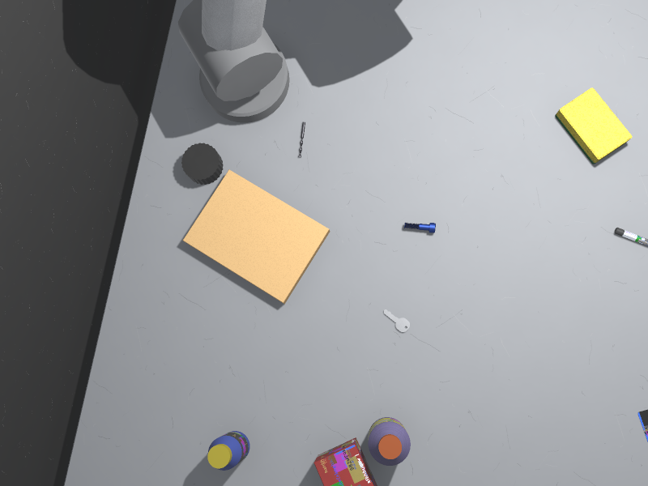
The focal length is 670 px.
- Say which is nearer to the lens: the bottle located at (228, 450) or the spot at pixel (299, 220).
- Of the bottle located at (228, 450) and the spot at pixel (299, 220), the one in front from the camera's view is the bottle located at (228, 450).
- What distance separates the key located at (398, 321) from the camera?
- The depth at the key located at (398, 321) is 1002 millimeters.
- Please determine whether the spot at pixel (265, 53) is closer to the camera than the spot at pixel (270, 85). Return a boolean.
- true
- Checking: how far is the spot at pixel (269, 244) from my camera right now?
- Looking through the camera, the spot at pixel (269, 244) is about 1018 millimeters away.
